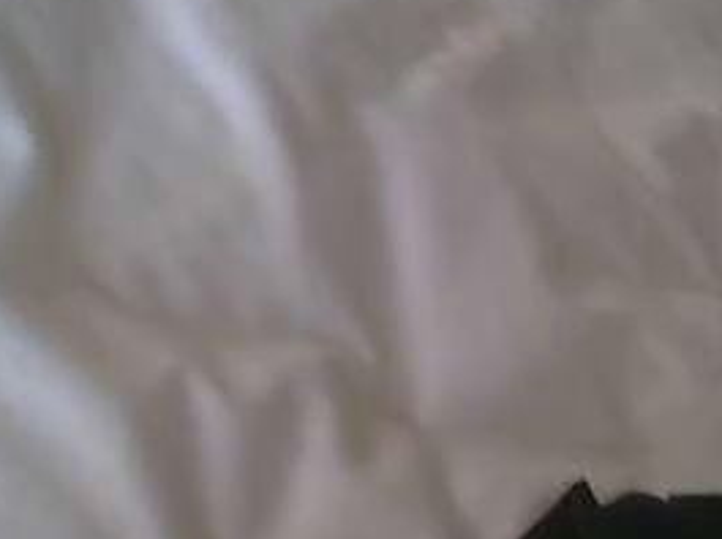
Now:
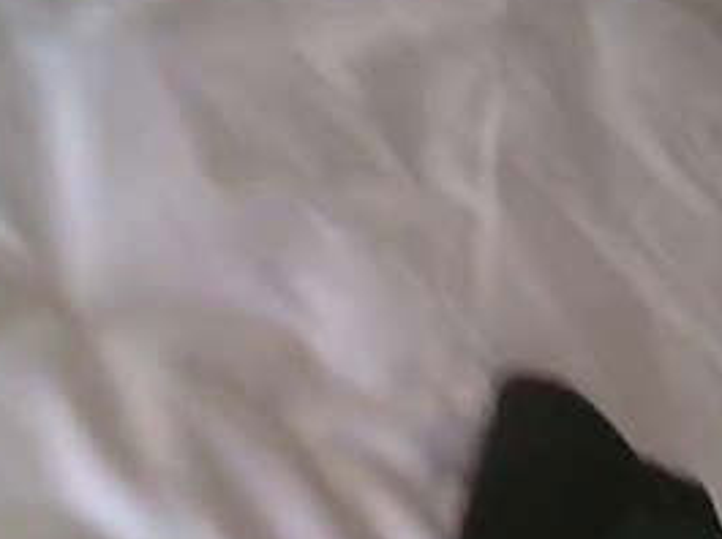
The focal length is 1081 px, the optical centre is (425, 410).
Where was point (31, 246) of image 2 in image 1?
[380, 352]
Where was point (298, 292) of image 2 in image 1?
[634, 424]
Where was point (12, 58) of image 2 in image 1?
[354, 130]
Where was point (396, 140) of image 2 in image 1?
[705, 241]
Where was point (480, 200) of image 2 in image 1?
out of view
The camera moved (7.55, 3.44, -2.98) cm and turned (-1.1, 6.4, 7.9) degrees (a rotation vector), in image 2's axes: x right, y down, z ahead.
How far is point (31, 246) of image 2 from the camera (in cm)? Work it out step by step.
Same point in image 1: (380, 352)
Lens distortion: small
Corrected for the turn = (380, 352) rotated by (1.1, -6.4, -7.9) degrees = (249, 346)
Shift in x = 249 - 31 = 218 px
Pixels from centre = 249 - 425 = -176 px
Depth = (focal length * move right - pixels from centre * move ahead) / shift = (1081 * 7.55 - (-176) * (-2.98)) / 218 = (8161.55 - 524.48) / 218 = 7637.07 / 218 = 35.0 cm
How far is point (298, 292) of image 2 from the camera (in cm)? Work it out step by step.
Same point in image 1: (634, 424)
Lens distortion: small
Corrected for the turn = (634, 424) rotated by (1.1, -6.4, -7.9) degrees = (510, 383)
Shift in x = 510 - 298 = 212 px
Pixels from centre = 510 - 425 = 85 px
Depth = (focal length * move right - pixels from centre * move ahead) / shift = (1081 * 7.55 - 85 * (-2.98)) / 212 = (8161.55 - (-253.3)) / 212 = 8414.85 / 212 = 39.7 cm
